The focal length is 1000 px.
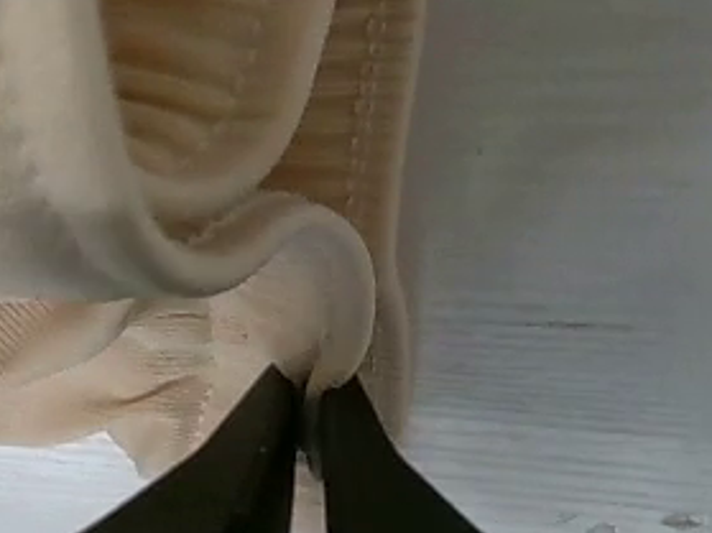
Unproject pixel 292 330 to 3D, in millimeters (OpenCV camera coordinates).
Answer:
(-9, 9, 139)

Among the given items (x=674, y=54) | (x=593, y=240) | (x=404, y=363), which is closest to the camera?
(x=674, y=54)

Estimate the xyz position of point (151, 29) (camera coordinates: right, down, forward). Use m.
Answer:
(-0.019, -0.023, 0.095)

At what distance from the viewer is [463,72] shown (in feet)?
0.394

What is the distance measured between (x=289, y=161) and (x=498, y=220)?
3.1cm

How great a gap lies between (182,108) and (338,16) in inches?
0.93

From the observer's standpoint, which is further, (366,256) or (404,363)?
(404,363)

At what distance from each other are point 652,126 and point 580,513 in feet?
0.284

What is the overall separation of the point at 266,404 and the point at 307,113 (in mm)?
36

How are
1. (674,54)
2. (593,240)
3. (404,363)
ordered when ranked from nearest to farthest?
(674,54) < (593,240) < (404,363)

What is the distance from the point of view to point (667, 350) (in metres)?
0.146

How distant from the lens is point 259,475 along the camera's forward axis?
10.2cm

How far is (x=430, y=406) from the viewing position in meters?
0.168

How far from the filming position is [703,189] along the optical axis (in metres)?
0.125

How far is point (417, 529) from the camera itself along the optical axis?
0.086 m

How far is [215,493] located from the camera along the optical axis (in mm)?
94

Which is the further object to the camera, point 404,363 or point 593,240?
point 404,363

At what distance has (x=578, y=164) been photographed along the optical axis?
0.413ft

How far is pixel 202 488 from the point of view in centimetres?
9.6

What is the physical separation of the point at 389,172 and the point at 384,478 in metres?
0.042

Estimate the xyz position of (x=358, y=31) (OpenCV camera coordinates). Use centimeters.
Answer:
(0.0, -2.6, 11.2)

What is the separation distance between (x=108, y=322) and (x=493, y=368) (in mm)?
59

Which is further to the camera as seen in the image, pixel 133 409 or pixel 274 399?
pixel 133 409
